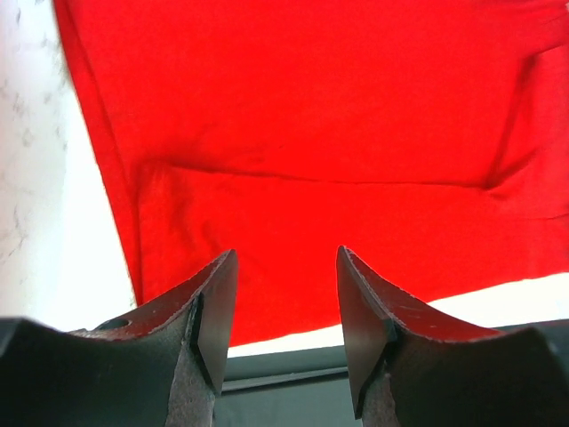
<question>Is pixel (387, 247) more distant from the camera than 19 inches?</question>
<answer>no</answer>
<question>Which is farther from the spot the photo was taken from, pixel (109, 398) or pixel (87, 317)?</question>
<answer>pixel (87, 317)</answer>
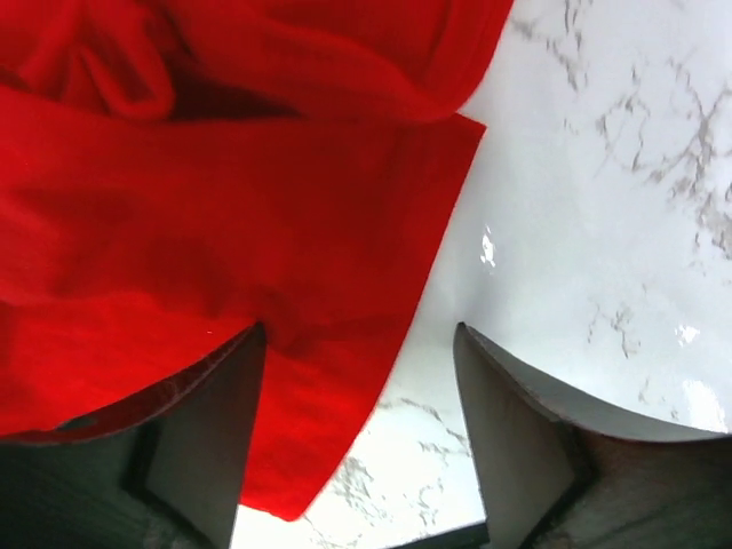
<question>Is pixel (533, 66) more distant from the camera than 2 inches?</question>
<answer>yes</answer>
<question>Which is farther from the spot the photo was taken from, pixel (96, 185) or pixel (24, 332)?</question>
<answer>pixel (24, 332)</answer>
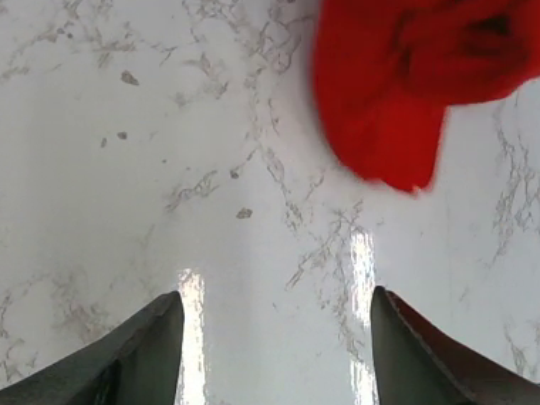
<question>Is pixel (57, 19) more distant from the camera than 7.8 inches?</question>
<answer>yes</answer>
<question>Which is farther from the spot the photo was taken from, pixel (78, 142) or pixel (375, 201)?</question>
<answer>pixel (375, 201)</answer>
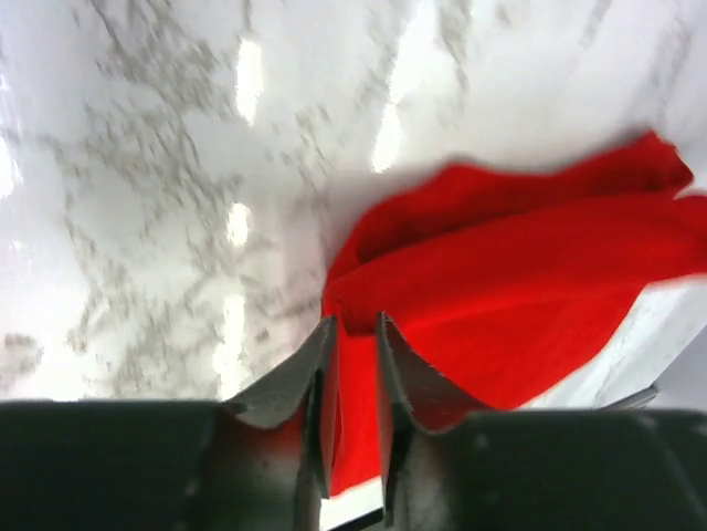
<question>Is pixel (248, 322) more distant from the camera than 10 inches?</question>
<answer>no</answer>
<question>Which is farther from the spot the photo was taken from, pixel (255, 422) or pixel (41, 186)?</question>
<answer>pixel (41, 186)</answer>
